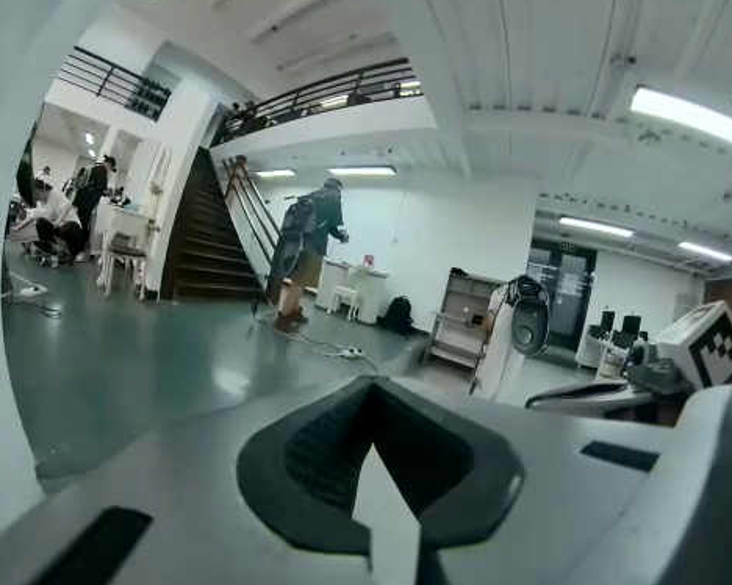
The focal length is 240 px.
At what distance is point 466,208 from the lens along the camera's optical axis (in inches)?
120.64

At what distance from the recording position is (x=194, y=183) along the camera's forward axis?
1.796 m

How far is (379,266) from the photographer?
143.76 inches

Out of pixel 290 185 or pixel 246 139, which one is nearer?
pixel 246 139

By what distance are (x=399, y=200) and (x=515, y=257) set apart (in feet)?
6.292

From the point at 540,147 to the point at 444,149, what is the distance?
3.954 ft

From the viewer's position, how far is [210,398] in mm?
971

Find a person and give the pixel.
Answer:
(307, 251)

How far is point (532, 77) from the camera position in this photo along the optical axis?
3.909ft

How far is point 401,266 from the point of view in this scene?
3.482 metres

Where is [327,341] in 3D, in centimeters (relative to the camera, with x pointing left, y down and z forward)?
(36.1, 47.0, 221.6)

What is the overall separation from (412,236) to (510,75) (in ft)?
7.867

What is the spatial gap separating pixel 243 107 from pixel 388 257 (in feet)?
19.741

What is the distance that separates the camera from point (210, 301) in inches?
91.37

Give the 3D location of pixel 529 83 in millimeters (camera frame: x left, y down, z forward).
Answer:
(-1370, -1684, 1266)

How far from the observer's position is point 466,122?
6.156 ft

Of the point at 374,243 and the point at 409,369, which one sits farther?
the point at 374,243
